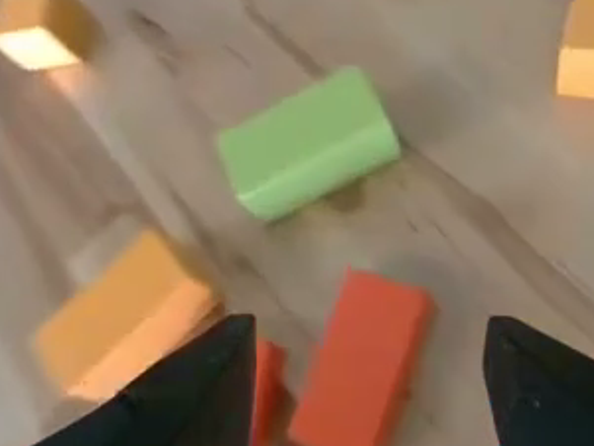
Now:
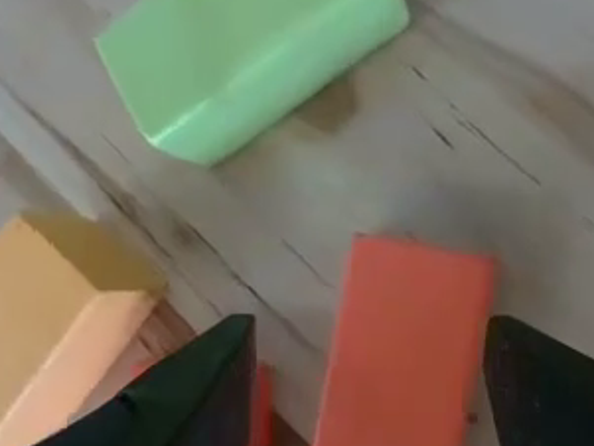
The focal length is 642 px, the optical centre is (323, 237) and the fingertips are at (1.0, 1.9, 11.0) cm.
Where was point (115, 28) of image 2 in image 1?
[231, 133]
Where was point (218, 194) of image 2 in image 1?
[266, 241]
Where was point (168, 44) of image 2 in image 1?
[260, 145]
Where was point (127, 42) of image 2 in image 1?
[237, 141]
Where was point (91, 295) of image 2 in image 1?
[172, 295]
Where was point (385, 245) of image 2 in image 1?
[365, 280]
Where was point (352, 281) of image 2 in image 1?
[341, 301]
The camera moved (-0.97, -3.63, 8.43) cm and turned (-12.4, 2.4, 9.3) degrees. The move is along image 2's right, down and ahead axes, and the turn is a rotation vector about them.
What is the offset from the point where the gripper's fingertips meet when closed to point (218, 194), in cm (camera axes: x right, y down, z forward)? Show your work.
Same point in image 1: (266, 241)
Lens distortion: small
With the camera's turn undone = (266, 241) rotated by (12.4, -2.4, -9.3) degrees = (227, 112)
Parallax in y = 112 - 194 = -82 px
Pixels from centre = 112 - 237 = -125 px
Depth = (focal length × move down - pixels from centre × move ahead) / parallax = (642 × (-3.63) - (-125) × 8.43) / (-82) = (-2330.46 - (-1053.75)) / (-82) = -1276.71 / (-82) = 15.6 cm
Right of the camera = (x - centre x) × depth / focal length = (218 - 323) × 15.6 / 642 = -2.6 cm
Down from the camera = (y - centre y) × depth / focal length = (194 - 237) × 15.6 / 642 = -1.0 cm
From the fingertips = (right, down, depth) - fingertips = (-2.6, -1.0, 15.6) - (1.0, 1.9, 11.0) = (-3.6, -2.9, 4.6) cm
Between the fingers? no
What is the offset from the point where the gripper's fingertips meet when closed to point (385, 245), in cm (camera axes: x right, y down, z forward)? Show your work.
Same point in image 1: (365, 280)
Lens distortion: small
With the camera's turn undone = (365, 280) rotated by (12.4, -2.4, -9.3) degrees = (333, 136)
Parallax in y = 136 - 245 = -109 px
Pixels from centre = 136 - 237 = -101 px
Depth = (focal length × move down - pixels from centre × move ahead) / parallax = (642 × (-3.63) - (-101) × 8.43) / (-109) = (-2330.46 - (-851.43)) / (-109) = -1479.03 / (-109) = 13.6 cm
Right of the camera = (x - centre x) × depth / focal length = (385 - 323) × 13.6 / 642 = 1.3 cm
Down from the camera = (y - centre y) × depth / focal length = (245 - 237) × 13.6 / 642 = 0.2 cm
From the fingertips = (right, down, depth) - fingertips = (1.3, 0.2, 13.6) - (1.0, 1.9, 11.0) = (0.3, -1.7, 2.6) cm
Between the fingers? no
